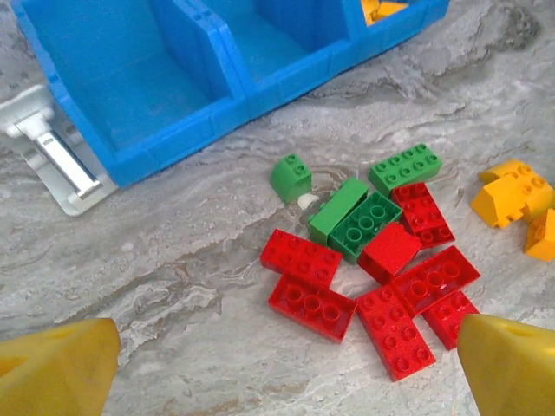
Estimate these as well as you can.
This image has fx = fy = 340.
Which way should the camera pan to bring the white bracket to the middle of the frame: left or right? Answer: Left.
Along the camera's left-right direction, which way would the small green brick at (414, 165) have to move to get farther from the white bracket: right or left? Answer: Right.
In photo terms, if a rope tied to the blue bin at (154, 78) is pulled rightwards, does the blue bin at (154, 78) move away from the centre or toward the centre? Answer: Toward the centre.
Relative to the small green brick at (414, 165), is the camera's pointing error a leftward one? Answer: Yes.
